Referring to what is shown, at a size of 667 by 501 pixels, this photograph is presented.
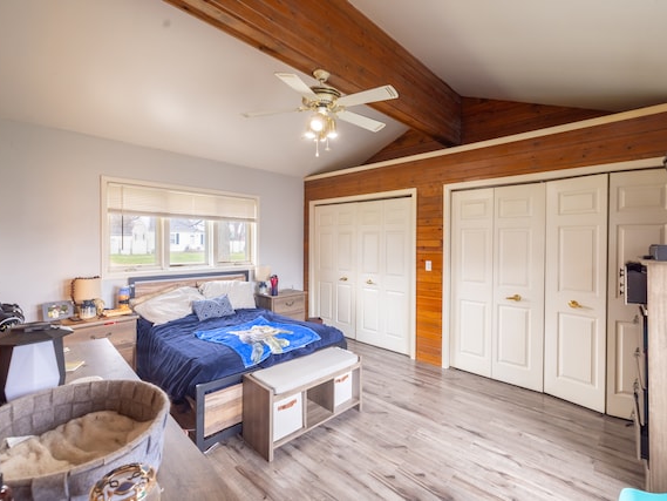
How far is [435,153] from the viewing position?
12.2 ft

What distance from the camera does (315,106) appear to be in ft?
7.27

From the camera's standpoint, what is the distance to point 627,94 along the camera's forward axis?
8.49ft

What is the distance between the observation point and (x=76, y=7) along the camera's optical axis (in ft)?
6.69

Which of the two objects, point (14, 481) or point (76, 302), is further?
point (76, 302)

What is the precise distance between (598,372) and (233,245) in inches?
166

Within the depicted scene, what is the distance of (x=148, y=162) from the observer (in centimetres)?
370

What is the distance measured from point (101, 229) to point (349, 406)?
3022 millimetres

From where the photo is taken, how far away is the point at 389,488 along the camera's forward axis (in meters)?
1.94

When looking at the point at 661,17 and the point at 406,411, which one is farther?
the point at 406,411

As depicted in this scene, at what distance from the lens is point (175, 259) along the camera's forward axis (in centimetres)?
403

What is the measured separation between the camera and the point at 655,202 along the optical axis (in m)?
2.49

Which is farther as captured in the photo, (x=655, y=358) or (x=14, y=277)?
(x=14, y=277)

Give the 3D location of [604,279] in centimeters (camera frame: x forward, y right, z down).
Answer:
(271, 228, 25)

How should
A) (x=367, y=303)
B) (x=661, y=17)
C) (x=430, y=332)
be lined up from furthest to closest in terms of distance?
(x=367, y=303)
(x=430, y=332)
(x=661, y=17)

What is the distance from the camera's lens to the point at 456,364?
365cm

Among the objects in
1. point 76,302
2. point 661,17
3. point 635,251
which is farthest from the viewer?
point 76,302

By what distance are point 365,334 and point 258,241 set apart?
201 cm

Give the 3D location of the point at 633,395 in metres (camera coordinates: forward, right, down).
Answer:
(2.47, 2.30, 1.11)

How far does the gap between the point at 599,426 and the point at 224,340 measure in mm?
3102

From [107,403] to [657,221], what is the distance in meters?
3.55

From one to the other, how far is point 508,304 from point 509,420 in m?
1.11

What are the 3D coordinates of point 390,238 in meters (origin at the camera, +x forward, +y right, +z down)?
(4.20, 0.74, -0.15)
